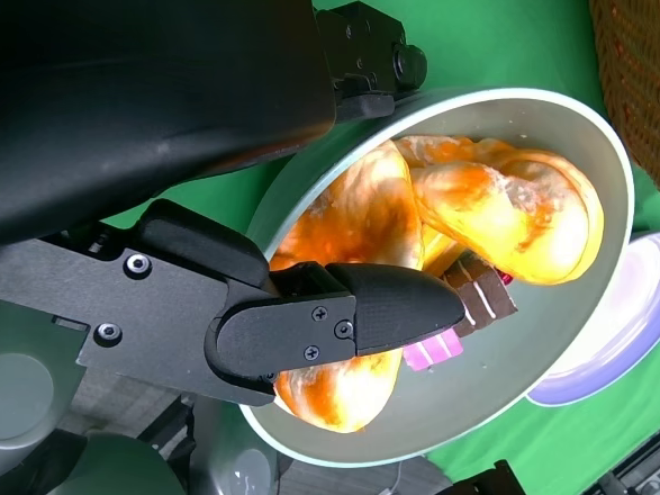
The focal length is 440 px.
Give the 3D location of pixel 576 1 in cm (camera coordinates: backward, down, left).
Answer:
(-24.0, -13.6, -13.7)

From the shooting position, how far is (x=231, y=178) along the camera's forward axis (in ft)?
0.751

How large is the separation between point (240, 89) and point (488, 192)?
11.1 centimetres

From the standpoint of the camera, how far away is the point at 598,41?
24.8 cm

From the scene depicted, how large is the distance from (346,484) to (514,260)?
1812 millimetres

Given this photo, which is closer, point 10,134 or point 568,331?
point 10,134

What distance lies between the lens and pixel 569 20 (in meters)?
0.245

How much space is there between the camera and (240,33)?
0.263ft

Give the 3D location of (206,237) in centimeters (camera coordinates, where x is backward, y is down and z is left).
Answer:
(-10.5, -0.2, 2.9)

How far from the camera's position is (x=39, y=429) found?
0.301 m

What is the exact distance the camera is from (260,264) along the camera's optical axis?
0.110 meters

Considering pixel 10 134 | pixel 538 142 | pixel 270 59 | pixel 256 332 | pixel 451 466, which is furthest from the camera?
pixel 451 466

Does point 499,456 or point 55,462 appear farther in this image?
point 499,456

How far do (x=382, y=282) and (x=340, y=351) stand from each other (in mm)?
22

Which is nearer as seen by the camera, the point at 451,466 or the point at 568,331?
the point at 568,331

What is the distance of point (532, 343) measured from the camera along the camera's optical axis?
256 millimetres

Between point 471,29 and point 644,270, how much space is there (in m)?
0.297

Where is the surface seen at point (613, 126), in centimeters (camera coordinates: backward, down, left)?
(-28.8, -8.1, -19.0)

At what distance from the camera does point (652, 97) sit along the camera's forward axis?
22.4cm

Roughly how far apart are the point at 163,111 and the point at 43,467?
1.138 ft

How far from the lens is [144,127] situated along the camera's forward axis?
0.227 ft

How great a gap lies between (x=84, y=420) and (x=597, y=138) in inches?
52.32

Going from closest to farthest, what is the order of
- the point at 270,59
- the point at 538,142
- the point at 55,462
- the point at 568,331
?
the point at 270,59 < the point at 538,142 < the point at 568,331 < the point at 55,462
